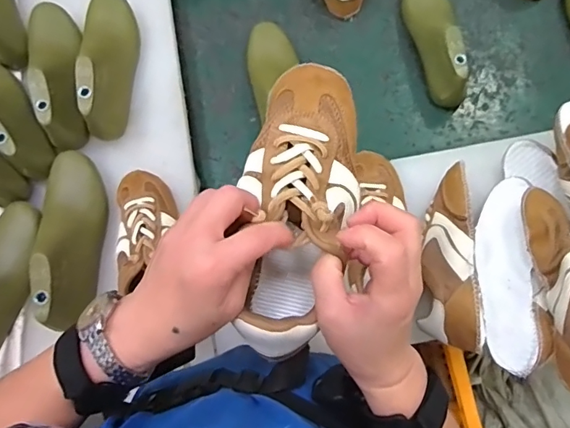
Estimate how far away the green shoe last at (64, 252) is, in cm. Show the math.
Edges: (82, 153), (54, 330)
Actual size across the line of sight ≈ 22.3 cm
Size in the image = sqrt((82 - 54)^2 + (330 - 153)^2) = 179 px
Focal length ≈ 460 px
Depth = focal length * actual size / size in the image = 460 * 22.3 / 179 = 57.3 cm
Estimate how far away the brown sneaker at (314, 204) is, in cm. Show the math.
Edges: (301, 64), (294, 353)
Actual size across the line of sight ≈ 21.0 cm
Size in the image = sqrt((301 - 294)^2 + (353 - 64)^2) = 289 px
Depth = focal length * actual size / size in the image = 460 * 21.0 / 289 = 33.4 cm
